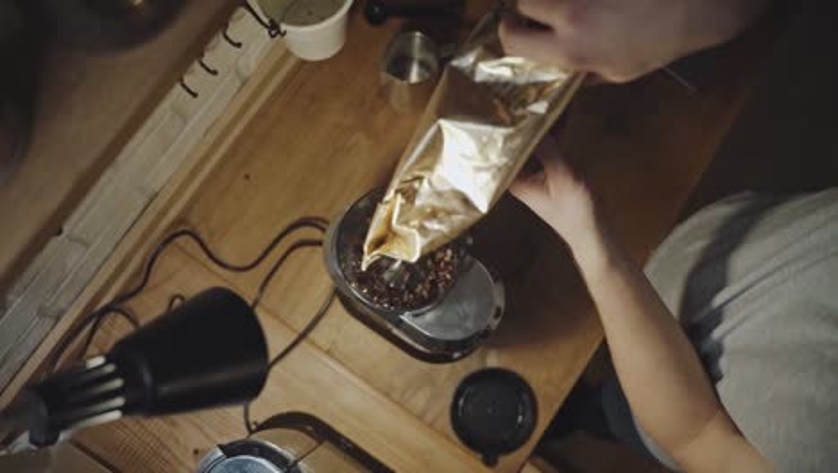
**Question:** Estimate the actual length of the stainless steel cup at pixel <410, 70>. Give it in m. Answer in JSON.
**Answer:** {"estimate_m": 0.11}

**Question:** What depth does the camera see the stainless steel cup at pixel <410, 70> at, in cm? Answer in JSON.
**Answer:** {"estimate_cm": 152}

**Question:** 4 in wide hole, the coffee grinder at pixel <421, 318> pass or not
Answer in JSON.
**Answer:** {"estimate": false}

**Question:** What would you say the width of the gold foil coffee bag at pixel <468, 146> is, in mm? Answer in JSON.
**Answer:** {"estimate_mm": 107}

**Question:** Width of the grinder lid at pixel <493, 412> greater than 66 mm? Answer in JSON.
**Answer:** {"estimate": true}

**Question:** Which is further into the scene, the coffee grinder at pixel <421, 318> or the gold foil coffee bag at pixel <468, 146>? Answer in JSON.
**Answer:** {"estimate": "coffee grinder"}

